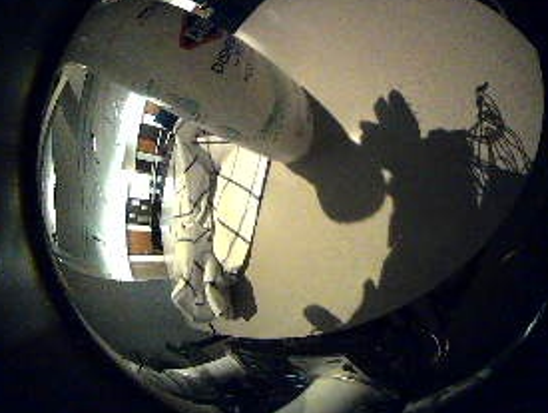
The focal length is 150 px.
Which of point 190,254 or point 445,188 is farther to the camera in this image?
point 190,254

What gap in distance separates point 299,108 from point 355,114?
0.04 meters

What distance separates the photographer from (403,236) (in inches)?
2.85

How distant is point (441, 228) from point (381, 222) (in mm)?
40

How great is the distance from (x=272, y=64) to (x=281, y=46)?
16.5 cm

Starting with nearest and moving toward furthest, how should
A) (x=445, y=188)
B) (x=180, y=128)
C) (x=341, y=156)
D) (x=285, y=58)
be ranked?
(x=445, y=188) < (x=341, y=156) < (x=285, y=58) < (x=180, y=128)

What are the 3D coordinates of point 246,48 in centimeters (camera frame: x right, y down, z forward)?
(-2.4, -9.1, 5.9)

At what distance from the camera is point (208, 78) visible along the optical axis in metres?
0.05

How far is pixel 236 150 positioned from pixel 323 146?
0.453 feet

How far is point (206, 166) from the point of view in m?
0.24

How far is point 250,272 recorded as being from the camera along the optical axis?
7.43 inches

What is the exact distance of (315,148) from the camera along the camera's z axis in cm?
11.6

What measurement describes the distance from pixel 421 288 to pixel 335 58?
211mm

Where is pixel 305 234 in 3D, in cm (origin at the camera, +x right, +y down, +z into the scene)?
(2.6, 2.4, 12.7)

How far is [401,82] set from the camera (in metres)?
0.06

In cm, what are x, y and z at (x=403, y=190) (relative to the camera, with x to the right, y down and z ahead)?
(7.9, -0.6, 7.1)

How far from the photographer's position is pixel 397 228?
75 mm

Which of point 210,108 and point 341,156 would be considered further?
point 341,156

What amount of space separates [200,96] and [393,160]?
11.9 centimetres

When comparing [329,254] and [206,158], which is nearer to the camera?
[329,254]

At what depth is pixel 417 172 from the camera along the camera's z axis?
6.3 centimetres

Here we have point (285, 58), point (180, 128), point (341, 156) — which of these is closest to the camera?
point (341, 156)

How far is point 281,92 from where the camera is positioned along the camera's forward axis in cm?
8.0
